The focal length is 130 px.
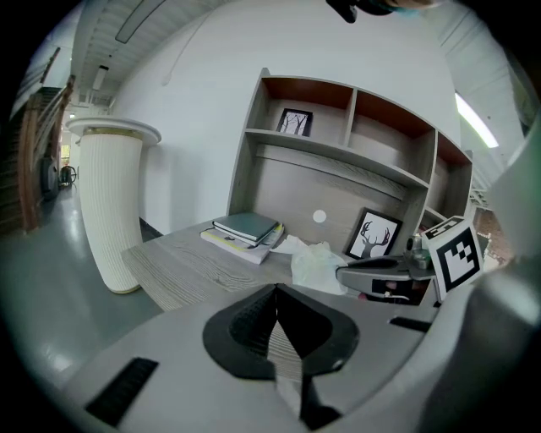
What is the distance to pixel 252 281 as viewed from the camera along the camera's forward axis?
0.234 meters

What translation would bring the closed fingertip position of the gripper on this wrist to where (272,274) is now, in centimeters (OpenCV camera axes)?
(-0.8, 6.9, 15.7)

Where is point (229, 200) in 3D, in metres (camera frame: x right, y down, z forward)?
(-0.145, -0.064, 0.416)

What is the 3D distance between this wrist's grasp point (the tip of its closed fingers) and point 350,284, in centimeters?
11.2

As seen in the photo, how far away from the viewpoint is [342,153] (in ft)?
1.040

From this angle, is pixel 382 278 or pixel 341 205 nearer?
pixel 382 278

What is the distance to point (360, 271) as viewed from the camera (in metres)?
0.142

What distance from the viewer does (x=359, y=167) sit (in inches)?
14.87

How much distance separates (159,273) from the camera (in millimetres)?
174

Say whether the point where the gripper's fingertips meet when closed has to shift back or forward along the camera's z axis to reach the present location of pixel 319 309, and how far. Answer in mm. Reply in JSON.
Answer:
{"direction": "back", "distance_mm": 50}

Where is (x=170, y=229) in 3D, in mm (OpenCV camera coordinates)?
(-729, 77, 768)

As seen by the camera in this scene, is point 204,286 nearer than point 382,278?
No

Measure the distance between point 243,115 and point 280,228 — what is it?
522 millimetres

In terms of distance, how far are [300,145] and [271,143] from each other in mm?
119

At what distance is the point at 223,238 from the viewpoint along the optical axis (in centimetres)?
32.5

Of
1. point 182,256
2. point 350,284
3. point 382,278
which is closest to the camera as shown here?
point 382,278

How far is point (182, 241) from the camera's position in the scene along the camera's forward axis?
0.920 feet

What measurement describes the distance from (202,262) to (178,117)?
0.913 meters

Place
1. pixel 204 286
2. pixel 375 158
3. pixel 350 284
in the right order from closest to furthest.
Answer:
1. pixel 350 284
2. pixel 204 286
3. pixel 375 158

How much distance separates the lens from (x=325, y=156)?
406 mm

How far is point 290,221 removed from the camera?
1.672ft

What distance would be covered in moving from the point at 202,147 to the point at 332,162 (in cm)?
61.7

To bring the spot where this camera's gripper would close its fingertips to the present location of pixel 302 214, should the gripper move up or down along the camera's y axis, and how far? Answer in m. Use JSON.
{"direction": "up", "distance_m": 0.071}

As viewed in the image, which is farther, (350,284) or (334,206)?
(334,206)

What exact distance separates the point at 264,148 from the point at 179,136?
23.15 inches

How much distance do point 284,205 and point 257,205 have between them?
0.380 ft

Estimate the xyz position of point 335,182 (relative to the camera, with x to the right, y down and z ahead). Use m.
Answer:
(0.228, -0.133, 0.428)
